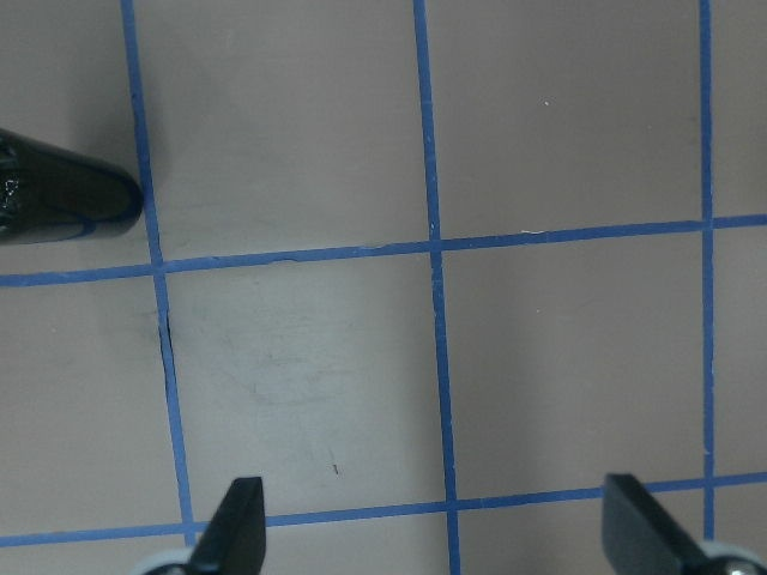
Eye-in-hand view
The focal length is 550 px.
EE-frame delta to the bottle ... 22.3 cm to the left; 9.7 cm up; 20.8 cm forward.
